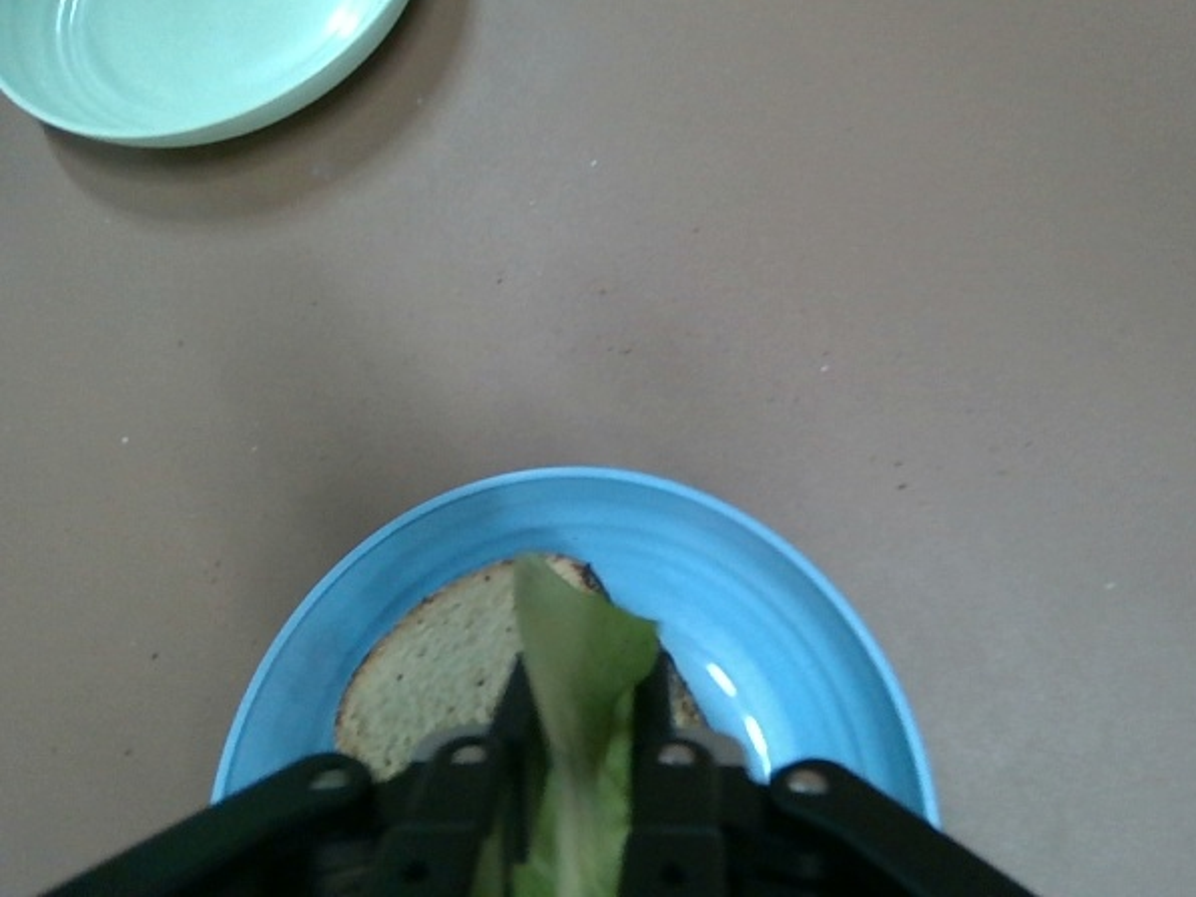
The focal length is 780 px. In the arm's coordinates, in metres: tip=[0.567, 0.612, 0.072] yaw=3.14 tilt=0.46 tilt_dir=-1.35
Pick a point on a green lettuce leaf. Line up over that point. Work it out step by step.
Green lettuce leaf: pixel (580, 659)
Where the gripper would land: (595, 701)
Error right in the image ≈ 0.003 m
Error up in the image ≈ 0.008 m
Image right, in the arm's axes = (cos(yaw), sin(yaw)) = (cos(3.14), sin(3.14)) = (-1.000, 0.002)
Image up, in the arm's axes = (-sin(yaw), cos(yaw)) = (-0.002, -1.000)
Move = error right * image right + error up * image up = 0.003 * (-1.000, 0.002) + 0.008 * (-0.002, -1.000) = (-0.003, -0.008) m
Goal = tip + move = (0.567, 0.612) + (-0.003, -0.008) = (0.564, 0.604) m
Distance to move = sqrt((-0.003)^2 + (-0.008)^2) = 0.009 m
Already lined up (within 0.02 m)? 0.009 < 0.02, so yes
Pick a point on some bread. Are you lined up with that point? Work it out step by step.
Bread: pixel (434, 667)
Where the gripper would land: (595, 701)
Error right in the image ≈ -0.057 m
Error up in the image ≈ 0.009 m
Image right, in the arm's axes = (cos(yaw), sin(yaw)) = (cos(3.14), sin(3.14)) = (-1.000, 0.002)
Image up, in the arm's axes = (-sin(yaw), cos(yaw)) = (-0.002, -1.000)
Move = error right * image right + error up * image up = -0.057 * (-1.000, 0.002) + 0.009 * (-0.002, -1.000) = (0.057, -0.009) m
Goal = tip + move = (0.567, 0.612) + (0.057, -0.009) = (0.624, 0.603) m
Distance to move = sqrt(0.057^2 + (-0.009)^2) = 0.058 m
Lined up (within 0.02 m)? 0.058 >= 0.02, so no
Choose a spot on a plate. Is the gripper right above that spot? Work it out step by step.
Plate: pixel (805, 596)
Where the gripper would land: (595, 701)
Error right in the image ≈ 0.051 m
Error up in the image ≈ 0.026 m
Image right, in the arm's axes = (cos(yaw), sin(yaw)) = (cos(3.14), sin(3.14)) = (-1.000, 0.002)
Image up, in the arm's axes = (-sin(yaw), cos(yaw)) = (-0.002, -1.000)
Move = error right * image right + error up * image up = 0.051 * (-1.000, 0.002) + 0.026 * (-0.002, -1.000) = (-0.051, -0.026) m
Goal = tip + move = (0.567, 0.612) + (-0.051, -0.026) = (0.516, 0.586) m
Distance to move = sqrt((-0.051)^2 + (-0.026)^2) = 0.057 m
Lined up (within 0.02 m)? 0.057 >= 0.02, so no
